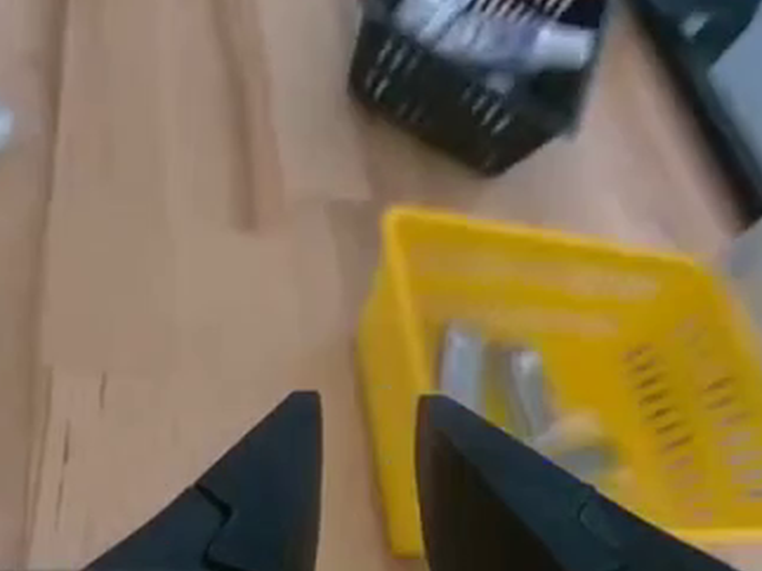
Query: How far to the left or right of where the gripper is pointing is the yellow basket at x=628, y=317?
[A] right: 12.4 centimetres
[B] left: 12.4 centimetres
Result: [A] right: 12.4 centimetres
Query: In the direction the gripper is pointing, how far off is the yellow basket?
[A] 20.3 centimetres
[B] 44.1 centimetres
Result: [A] 20.3 centimetres
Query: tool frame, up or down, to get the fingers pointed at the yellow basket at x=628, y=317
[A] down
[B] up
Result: [A] down
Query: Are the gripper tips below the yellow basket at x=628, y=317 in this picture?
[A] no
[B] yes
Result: [B] yes
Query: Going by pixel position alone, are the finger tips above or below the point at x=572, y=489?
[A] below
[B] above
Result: [B] above
